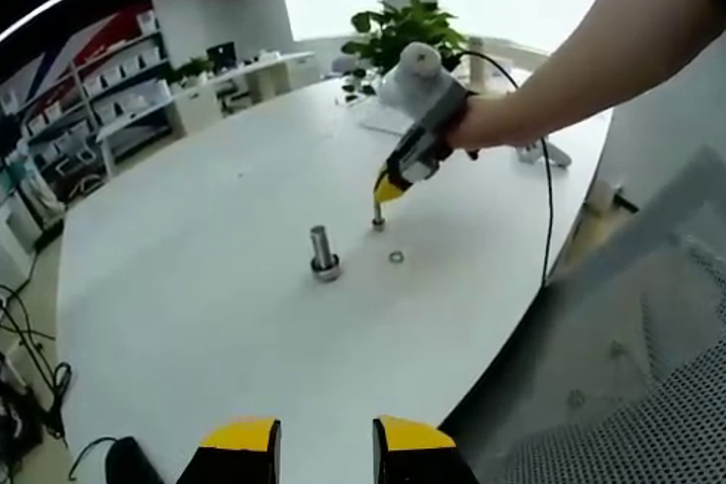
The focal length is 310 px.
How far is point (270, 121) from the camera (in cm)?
88.9
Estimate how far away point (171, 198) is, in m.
0.65
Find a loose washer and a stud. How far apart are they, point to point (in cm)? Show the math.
Loose washer: at (399, 260), depth ≈ 38.3 cm
Stud: at (323, 251), depth ≈ 35.6 cm
Offset across the image ≈ 9.5 cm
Depth offset = 38.3 − 35.6 = 2.7 cm
Straight-line distance = √(offset across the image² + depth offset²) = √(9.5² + 2.7²) = 9.9 cm
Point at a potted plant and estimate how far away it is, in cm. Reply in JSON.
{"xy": [409, 34], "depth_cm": 72.0}
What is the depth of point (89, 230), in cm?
65.8
